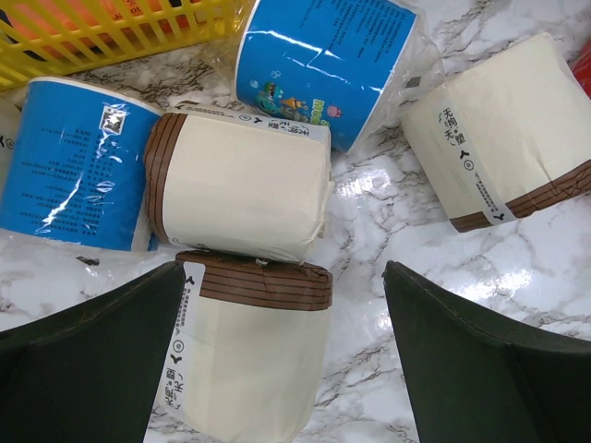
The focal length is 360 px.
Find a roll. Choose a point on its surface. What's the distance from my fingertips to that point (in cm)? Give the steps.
Where the fingertips would meet: at (282, 271), depth ≈ 14.9 cm
Roll: at (238, 180), depth ≈ 22.1 cm
Ahead = object depth − fingertip depth = 22.1 − 14.9 = 7.2 cm
Right of the fingertips ≈ -3.0 cm
Down from the fingertips ≈ -4.6 cm
Distance = √(ahead² + right² + down²) = √(7.2² + (-3.0)² + (-4.6)²) = 9.1 cm
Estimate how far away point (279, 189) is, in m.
0.222
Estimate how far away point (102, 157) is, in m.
0.229
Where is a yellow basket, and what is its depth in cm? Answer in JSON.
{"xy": [54, 37], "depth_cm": 26.3}
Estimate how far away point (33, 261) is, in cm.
32.4
